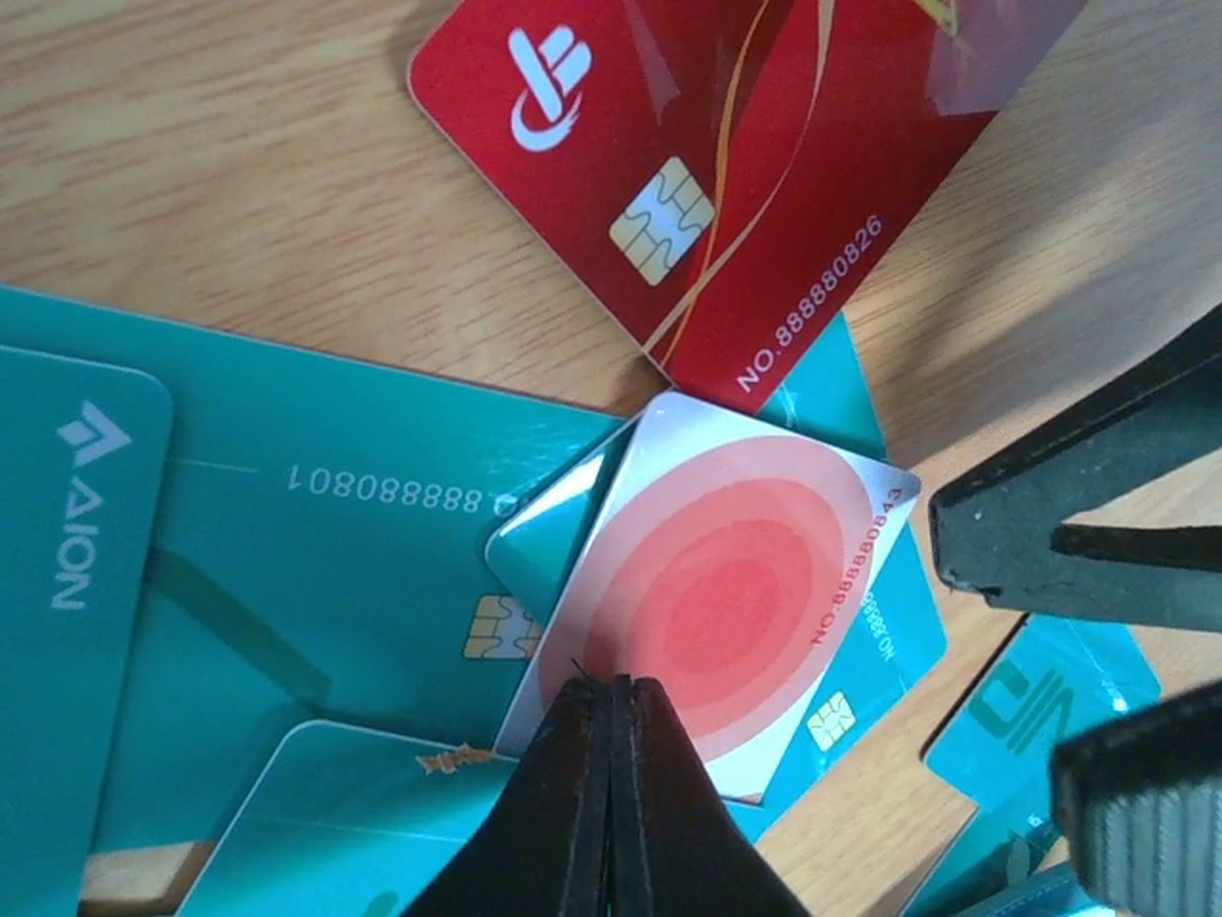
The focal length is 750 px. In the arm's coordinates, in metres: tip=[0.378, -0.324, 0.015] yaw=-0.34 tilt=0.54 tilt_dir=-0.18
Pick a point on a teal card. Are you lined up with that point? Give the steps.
Teal card: pixel (83, 425)
Going straight down, the gripper lands at: (600, 706)
Gap right in the picture ≈ -0.047 m
Gap up in the picture ≈ 0.047 m
Picture right, in the arm's axes = (cos(yaw), sin(yaw)) = (cos(-0.34), sin(-0.34)) = (0.943, -0.333)
Picture up, in the arm's axes = (-sin(yaw), cos(yaw)) = (0.333, 0.943)
Move = gap right × picture right + gap up × picture up = -0.047 × (0.943, -0.333) + 0.047 × (0.333, 0.943) = (-0.029, 0.060) m
Target = tip + move = (0.378, -0.324) + (-0.029, 0.060) = (0.349, -0.264) m
Distance to move = √((-0.029)² + 0.060²) = 0.067 m
Lined up (within 0.02 m)? 0.067 ≥ 0.02, so no
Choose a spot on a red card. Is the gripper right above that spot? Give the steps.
Red card: pixel (718, 161)
Going straight down, the gripper lands at: (600, 706)
Gap right in the picture ≈ 0.013 m
Gap up in the picture ≈ 0.066 m
Picture right, in the arm's axes = (cos(yaw), sin(yaw)) = (cos(-0.34), sin(-0.34)) = (0.943, -0.333)
Picture up, in the arm's axes = (-sin(yaw), cos(yaw)) = (0.333, 0.943)
Move = gap right × picture right + gap up × picture up = 0.013 × (0.943, -0.333) + 0.066 × (0.333, 0.943) = (0.034, 0.058) m
Target = tip + move = (0.378, -0.324) + (0.034, 0.058) = (0.412, -0.266) m
Distance to move = √(0.034² + 0.058²) = 0.067 m
Lined up (within 0.02 m)? 0.067 ≥ 0.02, so no
